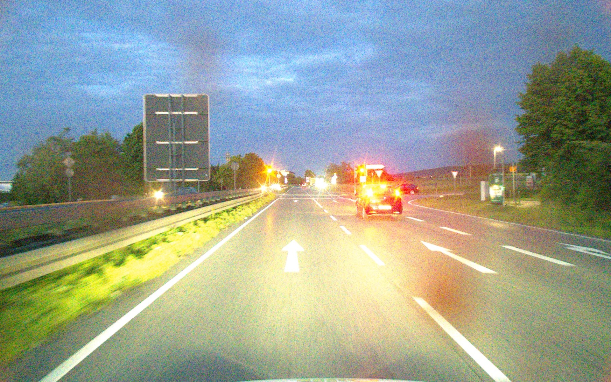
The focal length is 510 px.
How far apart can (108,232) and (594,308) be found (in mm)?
7079

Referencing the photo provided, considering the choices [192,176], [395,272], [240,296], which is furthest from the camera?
[192,176]

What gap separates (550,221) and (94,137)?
42490 millimetres

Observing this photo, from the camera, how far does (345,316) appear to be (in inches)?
235

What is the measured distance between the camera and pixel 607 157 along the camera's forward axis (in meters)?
21.0

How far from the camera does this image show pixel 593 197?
22.0 metres

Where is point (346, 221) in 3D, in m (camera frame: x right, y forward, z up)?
(1.46, 20.71, -1.30)

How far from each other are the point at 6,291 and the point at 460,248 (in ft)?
32.0

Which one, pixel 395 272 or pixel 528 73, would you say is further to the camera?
pixel 528 73

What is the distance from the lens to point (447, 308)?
634cm

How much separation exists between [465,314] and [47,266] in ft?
15.9

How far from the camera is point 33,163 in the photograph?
140 ft

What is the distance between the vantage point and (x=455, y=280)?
8.20 metres

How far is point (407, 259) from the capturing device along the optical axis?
10.4 metres

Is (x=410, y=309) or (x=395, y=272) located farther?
(x=395, y=272)

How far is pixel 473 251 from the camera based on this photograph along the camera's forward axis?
11.7m

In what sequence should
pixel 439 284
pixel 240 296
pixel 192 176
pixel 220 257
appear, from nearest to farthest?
1. pixel 240 296
2. pixel 439 284
3. pixel 220 257
4. pixel 192 176

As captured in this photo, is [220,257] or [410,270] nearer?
[410,270]

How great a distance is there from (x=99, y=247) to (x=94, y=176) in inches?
1673

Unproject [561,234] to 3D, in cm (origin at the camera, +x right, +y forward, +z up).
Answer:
(778, 1596, -138)

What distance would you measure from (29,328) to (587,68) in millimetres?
53470

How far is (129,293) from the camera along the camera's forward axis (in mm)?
6971

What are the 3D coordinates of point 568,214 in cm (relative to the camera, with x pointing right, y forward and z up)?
(1120, 2230, -111)
